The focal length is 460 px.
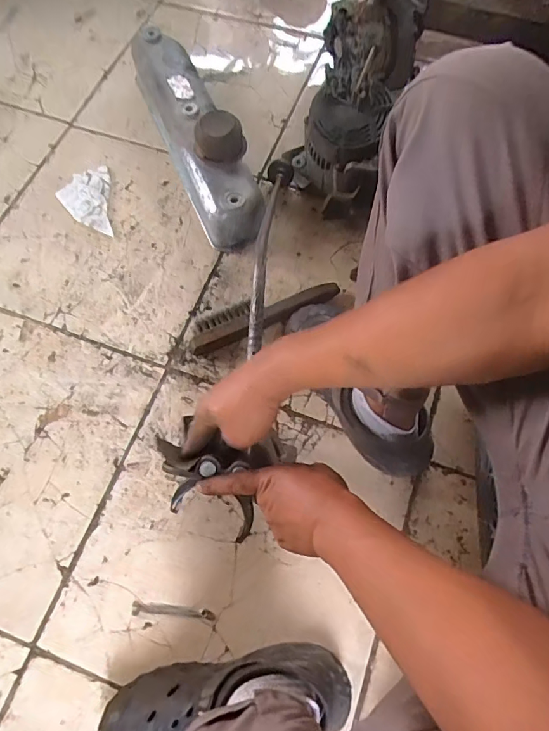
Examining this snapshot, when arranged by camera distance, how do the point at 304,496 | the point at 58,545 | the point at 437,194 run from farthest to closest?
the point at 58,545 > the point at 304,496 > the point at 437,194

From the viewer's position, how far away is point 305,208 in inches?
31.26

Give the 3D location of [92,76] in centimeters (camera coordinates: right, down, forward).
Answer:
(-37.2, -59.2, 93.4)

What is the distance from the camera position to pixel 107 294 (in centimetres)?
75.4

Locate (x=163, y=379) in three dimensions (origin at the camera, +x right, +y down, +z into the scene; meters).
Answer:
(-0.170, 0.022, 0.701)

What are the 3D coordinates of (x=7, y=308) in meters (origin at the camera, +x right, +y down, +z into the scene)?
(-0.440, -0.094, 0.751)

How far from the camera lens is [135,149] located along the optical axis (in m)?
0.865

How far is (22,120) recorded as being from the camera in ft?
2.950

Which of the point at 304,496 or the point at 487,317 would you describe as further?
the point at 304,496

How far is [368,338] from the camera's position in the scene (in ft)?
1.091

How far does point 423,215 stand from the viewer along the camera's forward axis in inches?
13.55

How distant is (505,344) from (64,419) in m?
0.612

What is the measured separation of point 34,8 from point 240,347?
86.8 centimetres

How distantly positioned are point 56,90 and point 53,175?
218mm

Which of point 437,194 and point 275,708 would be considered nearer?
point 437,194

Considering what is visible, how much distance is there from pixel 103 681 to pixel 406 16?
1.145 metres

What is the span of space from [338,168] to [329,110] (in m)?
0.080

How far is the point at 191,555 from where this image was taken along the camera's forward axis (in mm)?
612

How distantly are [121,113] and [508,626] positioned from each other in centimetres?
101.6

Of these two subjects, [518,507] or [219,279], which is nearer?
[518,507]

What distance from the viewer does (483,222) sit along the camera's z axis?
0.325 m

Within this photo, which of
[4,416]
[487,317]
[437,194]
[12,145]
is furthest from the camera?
[12,145]

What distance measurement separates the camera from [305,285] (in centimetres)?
75.9
